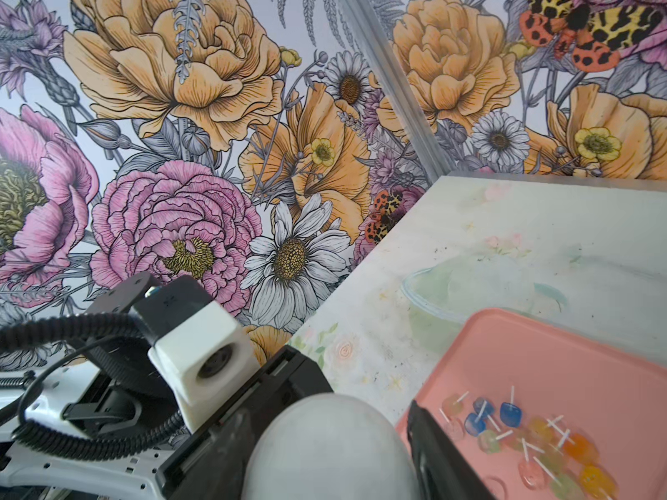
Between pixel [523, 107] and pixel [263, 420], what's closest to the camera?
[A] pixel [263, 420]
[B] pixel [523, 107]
[A]
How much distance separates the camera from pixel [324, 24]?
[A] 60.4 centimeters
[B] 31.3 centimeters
[A]
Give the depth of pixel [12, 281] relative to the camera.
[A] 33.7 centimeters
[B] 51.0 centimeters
[B]
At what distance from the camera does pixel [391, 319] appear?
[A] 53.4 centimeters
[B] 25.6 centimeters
[A]
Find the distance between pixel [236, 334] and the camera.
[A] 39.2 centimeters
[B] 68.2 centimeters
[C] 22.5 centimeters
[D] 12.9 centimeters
[D]
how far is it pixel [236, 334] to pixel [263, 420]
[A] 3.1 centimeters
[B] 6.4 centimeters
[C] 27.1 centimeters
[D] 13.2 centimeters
[B]
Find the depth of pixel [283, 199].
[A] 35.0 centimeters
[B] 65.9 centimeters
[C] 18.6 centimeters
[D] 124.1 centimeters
[B]
